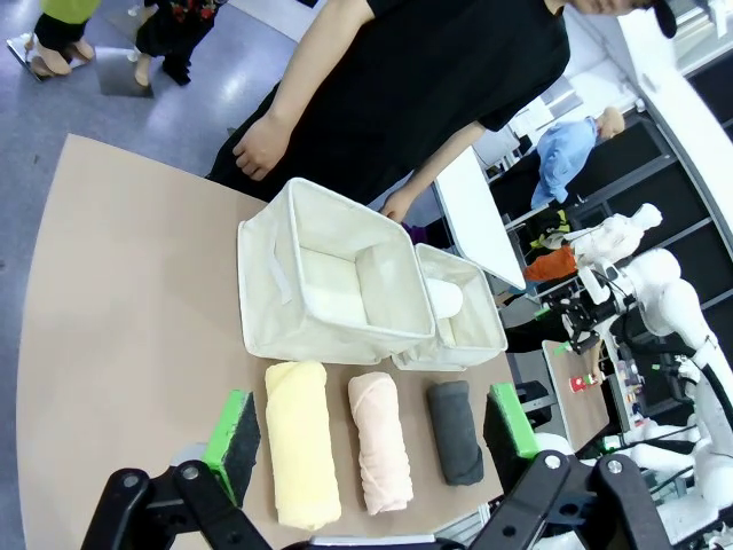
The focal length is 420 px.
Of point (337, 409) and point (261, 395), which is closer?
point (261, 395)

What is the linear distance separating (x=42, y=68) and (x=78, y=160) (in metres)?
1.392

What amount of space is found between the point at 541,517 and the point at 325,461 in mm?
440

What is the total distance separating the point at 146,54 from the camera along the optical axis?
60.78 inches

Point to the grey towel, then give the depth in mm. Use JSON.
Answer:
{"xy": [455, 431], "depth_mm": 728}

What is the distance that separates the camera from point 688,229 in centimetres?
353.6

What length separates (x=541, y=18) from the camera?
1.878 feet

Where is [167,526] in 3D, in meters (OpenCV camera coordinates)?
(-0.052, 0.065, 0.088)

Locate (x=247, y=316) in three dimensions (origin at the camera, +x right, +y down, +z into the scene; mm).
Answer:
(-161, 48, 556)

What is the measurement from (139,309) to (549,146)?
237.4 cm

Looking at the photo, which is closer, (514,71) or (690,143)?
(514,71)

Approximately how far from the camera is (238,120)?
2026 mm

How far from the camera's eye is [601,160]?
440.7 centimetres

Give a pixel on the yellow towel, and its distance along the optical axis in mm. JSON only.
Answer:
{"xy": [304, 440], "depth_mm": 474}

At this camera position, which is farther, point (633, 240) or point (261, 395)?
point (633, 240)

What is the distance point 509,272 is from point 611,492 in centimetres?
158.5

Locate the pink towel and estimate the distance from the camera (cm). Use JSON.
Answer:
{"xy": [378, 440], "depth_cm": 57.4}

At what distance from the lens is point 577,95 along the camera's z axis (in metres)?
4.137

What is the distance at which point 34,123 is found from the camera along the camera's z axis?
1.134 metres

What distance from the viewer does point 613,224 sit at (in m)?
2.820

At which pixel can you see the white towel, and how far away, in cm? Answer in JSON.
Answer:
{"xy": [443, 298], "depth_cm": 89.1}
